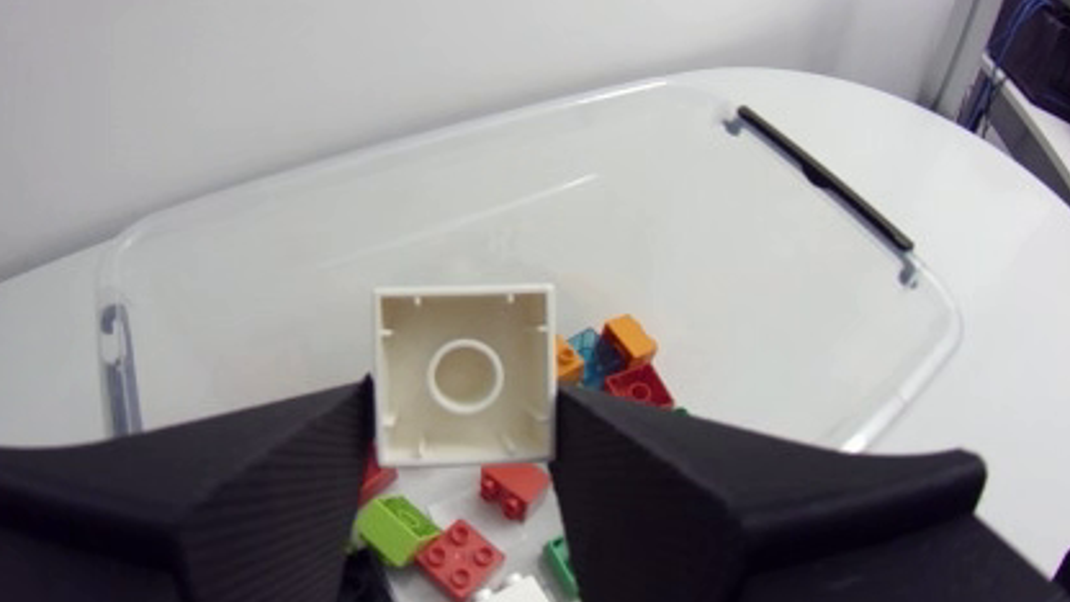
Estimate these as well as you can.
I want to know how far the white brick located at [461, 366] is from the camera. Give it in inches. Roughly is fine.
4 inches from the camera.
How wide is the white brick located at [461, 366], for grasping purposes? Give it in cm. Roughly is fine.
I'd estimate 3 centimeters.
